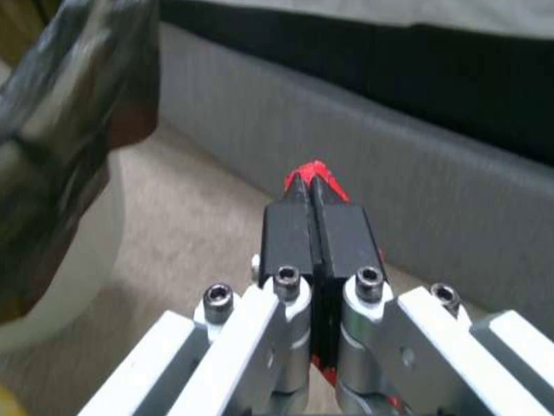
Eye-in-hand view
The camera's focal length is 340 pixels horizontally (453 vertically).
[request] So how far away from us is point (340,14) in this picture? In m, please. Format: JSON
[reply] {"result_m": 0.397}
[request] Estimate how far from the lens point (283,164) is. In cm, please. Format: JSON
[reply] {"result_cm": 51.5}
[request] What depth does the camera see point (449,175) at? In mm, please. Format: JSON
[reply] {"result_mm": 375}
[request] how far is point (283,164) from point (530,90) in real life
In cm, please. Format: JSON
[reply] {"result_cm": 30.7}
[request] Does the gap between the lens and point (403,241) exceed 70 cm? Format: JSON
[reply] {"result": false}
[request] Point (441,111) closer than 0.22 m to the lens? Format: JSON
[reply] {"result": false}
